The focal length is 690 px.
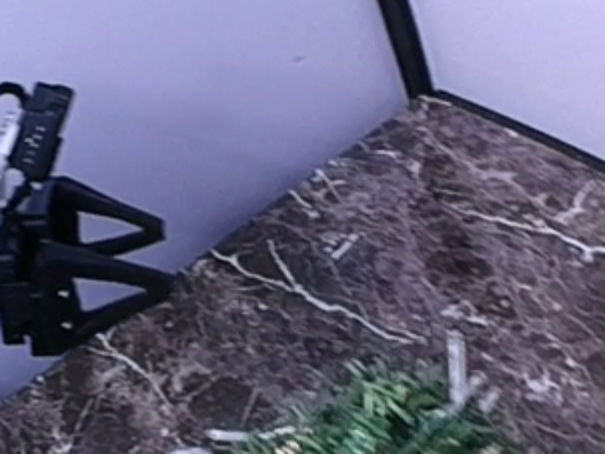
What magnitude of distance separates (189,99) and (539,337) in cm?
44.9

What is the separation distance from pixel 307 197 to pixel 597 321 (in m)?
0.368

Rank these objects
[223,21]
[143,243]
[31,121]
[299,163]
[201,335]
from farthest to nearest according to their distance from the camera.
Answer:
[299,163], [223,21], [201,335], [143,243], [31,121]

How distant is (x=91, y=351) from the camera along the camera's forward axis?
72.2 cm

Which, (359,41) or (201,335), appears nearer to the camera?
(201,335)

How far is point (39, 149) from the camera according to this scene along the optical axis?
0.357 metres

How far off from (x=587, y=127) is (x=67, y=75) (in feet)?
1.815

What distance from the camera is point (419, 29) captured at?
86.4 cm

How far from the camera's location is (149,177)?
768 mm

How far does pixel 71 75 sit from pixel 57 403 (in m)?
0.348

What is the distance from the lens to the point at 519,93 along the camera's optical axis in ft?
2.546

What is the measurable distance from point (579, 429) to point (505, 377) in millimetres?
79

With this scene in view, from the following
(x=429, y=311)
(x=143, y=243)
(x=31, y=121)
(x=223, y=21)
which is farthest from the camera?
(x=223, y=21)

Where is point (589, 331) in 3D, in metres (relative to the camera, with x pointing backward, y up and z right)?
(-0.550, -0.081, 0.248)

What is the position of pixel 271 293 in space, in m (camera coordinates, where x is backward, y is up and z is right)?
(-0.702, -0.068, -0.032)

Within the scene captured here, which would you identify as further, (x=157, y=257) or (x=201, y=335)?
(x=157, y=257)

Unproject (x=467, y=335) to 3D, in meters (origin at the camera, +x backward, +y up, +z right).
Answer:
(-0.588, -0.091, 0.146)

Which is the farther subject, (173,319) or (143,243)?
(173,319)

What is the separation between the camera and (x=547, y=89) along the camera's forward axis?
2.395 feet

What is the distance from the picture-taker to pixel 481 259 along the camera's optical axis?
64.7cm

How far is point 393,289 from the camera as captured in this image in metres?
0.656

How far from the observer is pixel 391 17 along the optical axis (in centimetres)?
85.6

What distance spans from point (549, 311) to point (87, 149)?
49.2 centimetres
